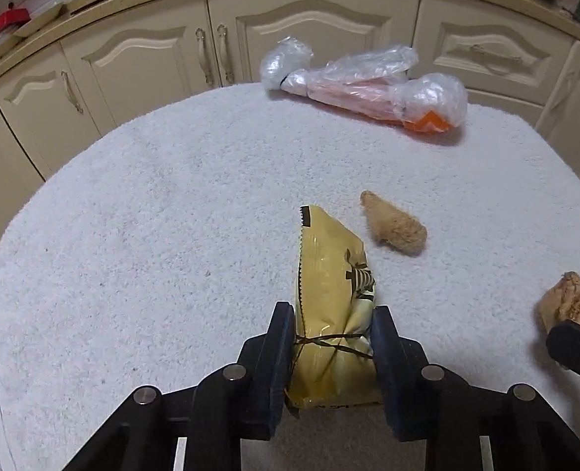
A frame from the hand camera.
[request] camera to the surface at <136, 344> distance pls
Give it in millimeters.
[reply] 140 mm.
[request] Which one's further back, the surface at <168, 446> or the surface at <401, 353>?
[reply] The surface at <401, 353>.
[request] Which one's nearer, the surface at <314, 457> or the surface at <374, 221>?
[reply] The surface at <314, 457>.
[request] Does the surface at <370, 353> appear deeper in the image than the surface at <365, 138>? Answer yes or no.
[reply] No.
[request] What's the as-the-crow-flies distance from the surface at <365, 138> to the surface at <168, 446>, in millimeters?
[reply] 200 mm.
